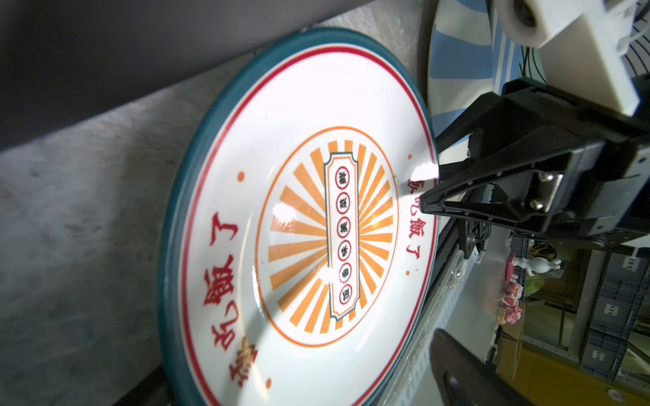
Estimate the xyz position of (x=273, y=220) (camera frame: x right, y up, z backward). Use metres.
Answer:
(-0.022, -0.005, -0.103)

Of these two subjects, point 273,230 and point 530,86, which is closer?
point 273,230

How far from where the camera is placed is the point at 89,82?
6.4 cm

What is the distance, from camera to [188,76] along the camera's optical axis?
0.263ft

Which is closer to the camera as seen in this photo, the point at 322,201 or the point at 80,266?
the point at 80,266

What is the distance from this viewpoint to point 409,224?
18.9cm

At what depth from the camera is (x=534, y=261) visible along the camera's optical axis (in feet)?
1.941

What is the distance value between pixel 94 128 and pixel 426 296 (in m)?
0.290

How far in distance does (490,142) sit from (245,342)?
0.209 metres

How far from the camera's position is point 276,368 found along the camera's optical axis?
110mm

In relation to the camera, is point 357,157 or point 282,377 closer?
point 282,377

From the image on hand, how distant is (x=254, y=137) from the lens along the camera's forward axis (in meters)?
0.087

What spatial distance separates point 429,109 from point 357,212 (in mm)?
122

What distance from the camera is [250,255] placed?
9.5cm

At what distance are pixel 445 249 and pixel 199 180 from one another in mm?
285

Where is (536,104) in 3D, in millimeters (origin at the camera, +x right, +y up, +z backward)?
(146, 65, -153)

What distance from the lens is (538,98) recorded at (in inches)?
6.17

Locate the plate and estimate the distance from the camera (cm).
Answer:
(299, 217), 11.5 cm
